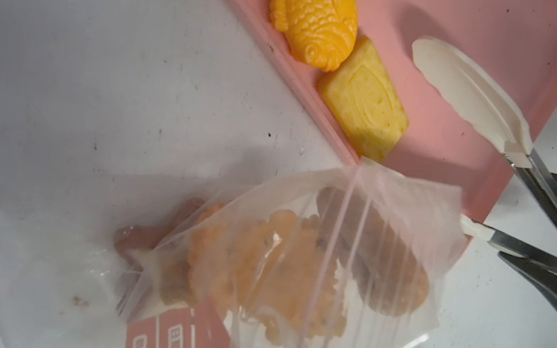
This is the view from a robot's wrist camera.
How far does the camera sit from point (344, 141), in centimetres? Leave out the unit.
17.7
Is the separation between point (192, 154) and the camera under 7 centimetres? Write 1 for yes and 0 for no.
0
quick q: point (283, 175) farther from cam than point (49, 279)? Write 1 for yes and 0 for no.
1
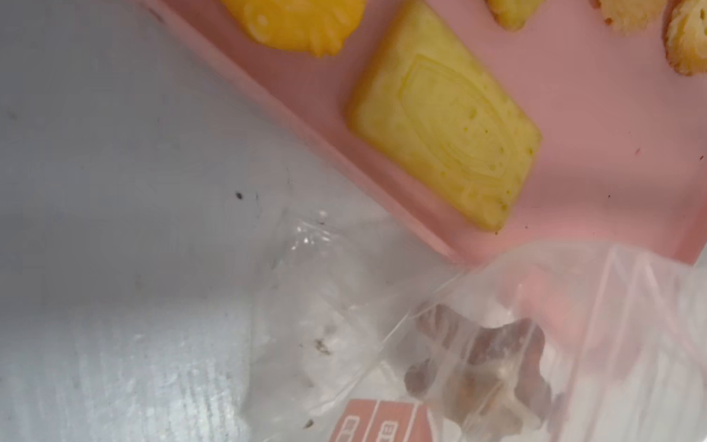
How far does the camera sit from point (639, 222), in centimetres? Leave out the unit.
18.8
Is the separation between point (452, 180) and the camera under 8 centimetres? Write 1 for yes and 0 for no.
0
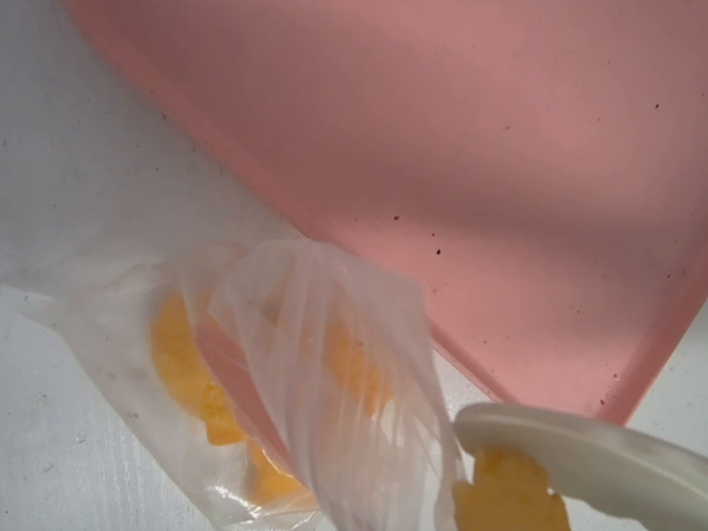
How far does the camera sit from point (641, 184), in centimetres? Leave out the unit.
24.1
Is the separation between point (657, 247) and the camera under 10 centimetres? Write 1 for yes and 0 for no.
0
